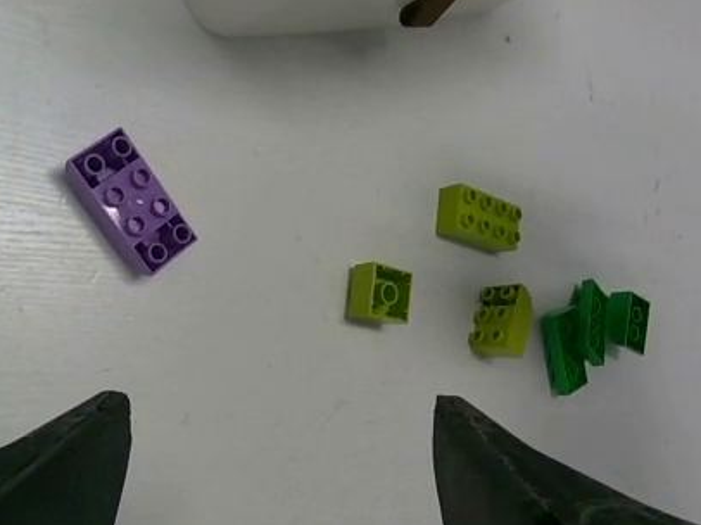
If I want a cropped picture showing the larger yellow-green brick seen at [475, 218] without the purple lego seen at [111, 178], should I cut from the left or right side?
A) right
B) left
=> B
Using a heat-style depth colormap where near is light and far is dark, would the purple lego seen at [111, 178] or the larger yellow-green brick seen at [475, 218] be the lighter patch? Pick the purple lego seen at [111, 178] or the larger yellow-green brick seen at [475, 218].
A) the larger yellow-green brick
B) the purple lego
=> B
Suppose you stand behind the camera facing the same way. Which shoulder, left or right, is the purple lego seen at [111, 178] closer to?
A) left
B) right
=> A
In a re-render with exponential distance fog, which would show weaker contrast, the larger yellow-green brick seen at [475, 218] or the purple lego seen at [111, 178]?
A) the purple lego
B) the larger yellow-green brick
=> B
